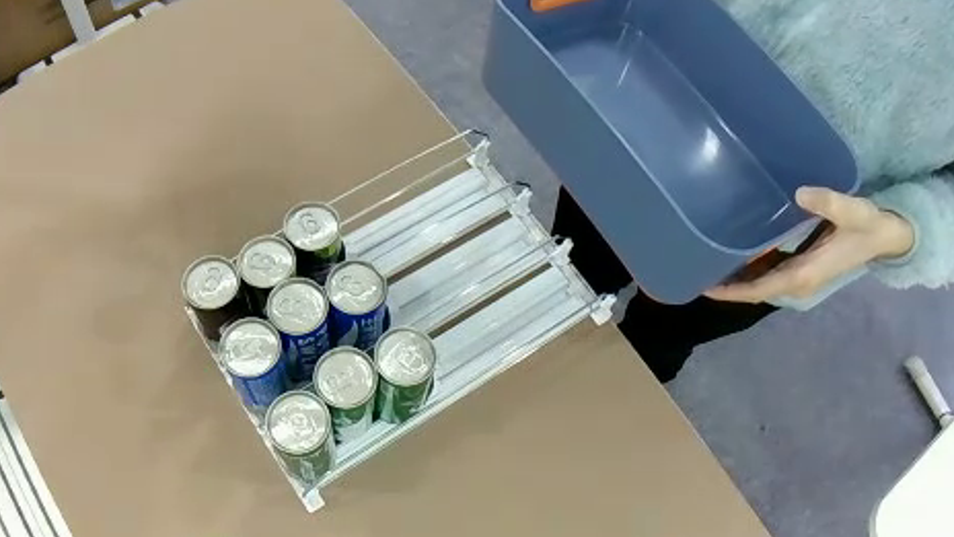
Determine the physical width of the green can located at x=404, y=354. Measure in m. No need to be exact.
approximately 0.04 metres
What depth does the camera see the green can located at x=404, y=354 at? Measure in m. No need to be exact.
approximately 0.60 metres
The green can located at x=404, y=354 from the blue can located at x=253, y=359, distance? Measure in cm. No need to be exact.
approximately 12 centimetres
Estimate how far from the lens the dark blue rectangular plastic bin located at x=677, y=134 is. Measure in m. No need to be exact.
approximately 0.60 metres
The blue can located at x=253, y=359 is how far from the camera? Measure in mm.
approximately 590 millimetres
